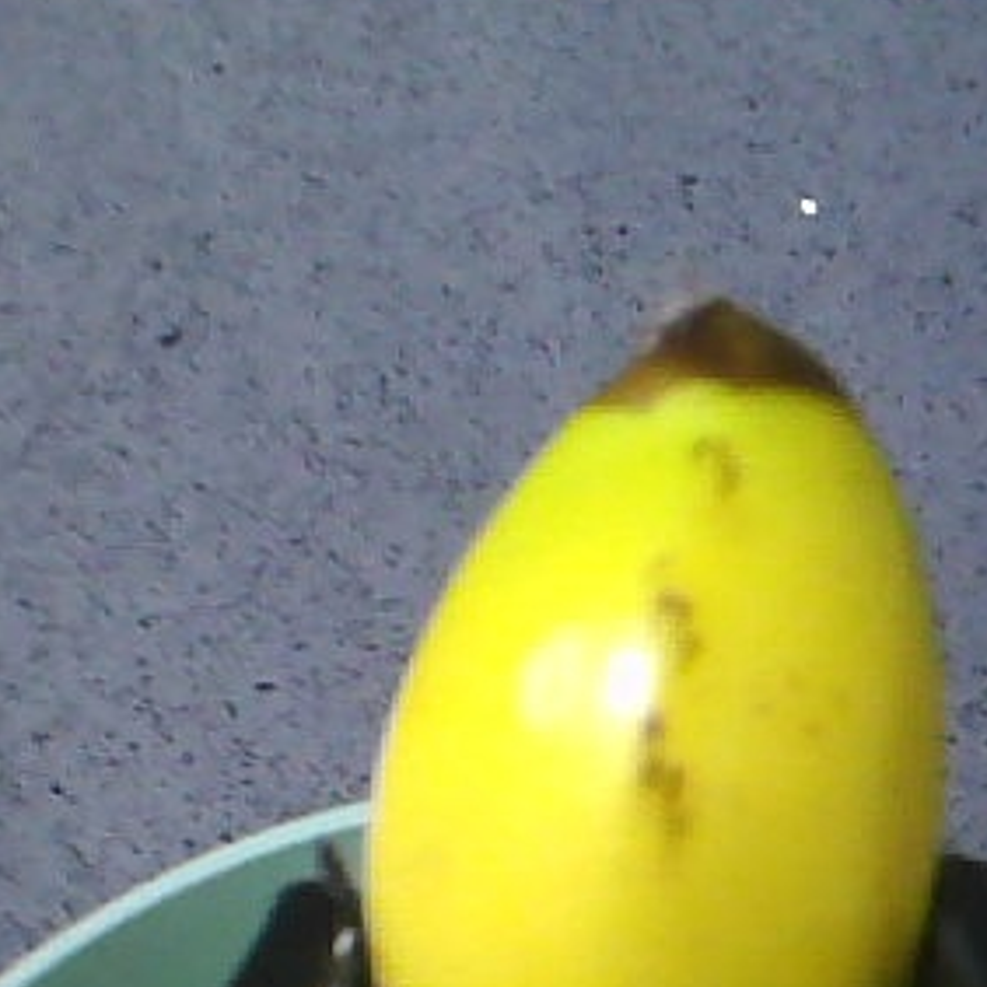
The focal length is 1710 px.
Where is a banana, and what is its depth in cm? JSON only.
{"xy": [659, 824], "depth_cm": 8.5}
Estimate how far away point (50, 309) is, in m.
0.46
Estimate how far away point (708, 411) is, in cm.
9.4
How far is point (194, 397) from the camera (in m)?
0.43
